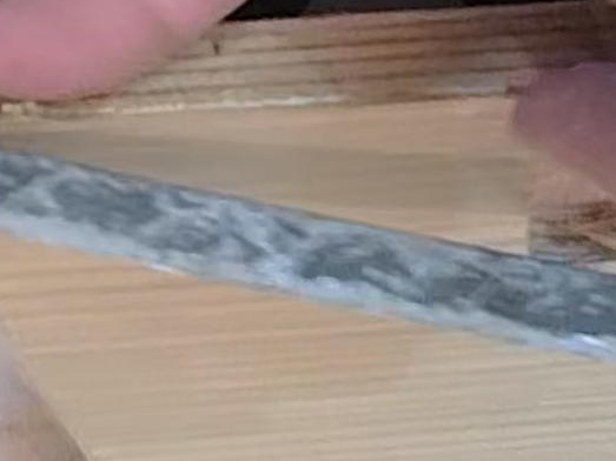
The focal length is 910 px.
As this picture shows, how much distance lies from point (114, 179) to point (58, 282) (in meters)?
0.039

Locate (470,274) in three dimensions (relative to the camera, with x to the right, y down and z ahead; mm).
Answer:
(19, 5, 104)

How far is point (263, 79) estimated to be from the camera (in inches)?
4.84

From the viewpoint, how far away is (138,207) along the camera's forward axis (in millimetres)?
112

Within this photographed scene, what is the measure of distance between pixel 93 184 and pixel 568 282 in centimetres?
5.8

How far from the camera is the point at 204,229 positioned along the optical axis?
0.110m

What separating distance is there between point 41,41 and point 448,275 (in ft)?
0.187

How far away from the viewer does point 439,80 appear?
4.70 inches

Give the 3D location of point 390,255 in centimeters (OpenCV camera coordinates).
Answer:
(1.0, 0.3, 10.6)

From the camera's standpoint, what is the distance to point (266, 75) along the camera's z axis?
12.4 cm

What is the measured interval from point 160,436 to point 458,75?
10.4 centimetres

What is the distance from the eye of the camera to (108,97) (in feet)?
0.404

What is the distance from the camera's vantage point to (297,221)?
10.9 centimetres

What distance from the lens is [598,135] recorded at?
0.286ft

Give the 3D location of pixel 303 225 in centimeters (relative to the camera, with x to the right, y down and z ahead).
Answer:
(0.0, -0.1, 10.9)

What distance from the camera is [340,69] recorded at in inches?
4.82
